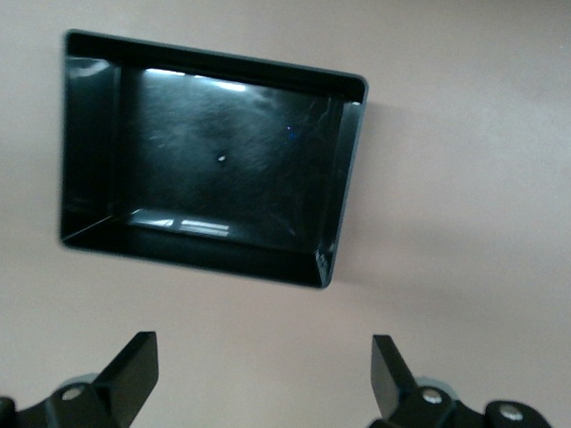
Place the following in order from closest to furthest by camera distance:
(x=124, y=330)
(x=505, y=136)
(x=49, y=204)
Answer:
(x=505, y=136) → (x=49, y=204) → (x=124, y=330)

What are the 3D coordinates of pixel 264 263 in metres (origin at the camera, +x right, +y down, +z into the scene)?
(-0.027, 0.065, 0.481)

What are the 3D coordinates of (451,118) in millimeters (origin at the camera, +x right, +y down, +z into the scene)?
(219, -126, 474)

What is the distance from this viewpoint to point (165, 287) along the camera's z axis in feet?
1.782

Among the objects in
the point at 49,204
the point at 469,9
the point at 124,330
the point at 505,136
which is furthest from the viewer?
the point at 124,330

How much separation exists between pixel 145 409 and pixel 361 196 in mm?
484

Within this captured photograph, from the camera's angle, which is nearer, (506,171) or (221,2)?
(221,2)

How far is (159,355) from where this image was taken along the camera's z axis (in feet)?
1.868

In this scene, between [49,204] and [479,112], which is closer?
[479,112]

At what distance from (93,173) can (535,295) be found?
25.29 inches

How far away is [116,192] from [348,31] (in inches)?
14.96

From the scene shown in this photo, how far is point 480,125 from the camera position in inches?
18.68

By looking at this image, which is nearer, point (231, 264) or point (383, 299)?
point (231, 264)

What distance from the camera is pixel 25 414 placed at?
0.106 m

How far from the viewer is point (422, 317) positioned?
1.766 feet

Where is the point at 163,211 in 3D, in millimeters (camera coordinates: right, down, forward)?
(-172, -3, 518)

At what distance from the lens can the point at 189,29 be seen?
0.463 meters

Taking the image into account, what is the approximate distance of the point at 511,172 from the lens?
1.596 ft

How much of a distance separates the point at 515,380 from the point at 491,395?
0.145 ft

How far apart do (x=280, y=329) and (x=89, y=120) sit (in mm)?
388

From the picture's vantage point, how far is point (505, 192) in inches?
19.41

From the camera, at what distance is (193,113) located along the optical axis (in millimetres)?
486

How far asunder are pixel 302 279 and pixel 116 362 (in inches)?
13.38
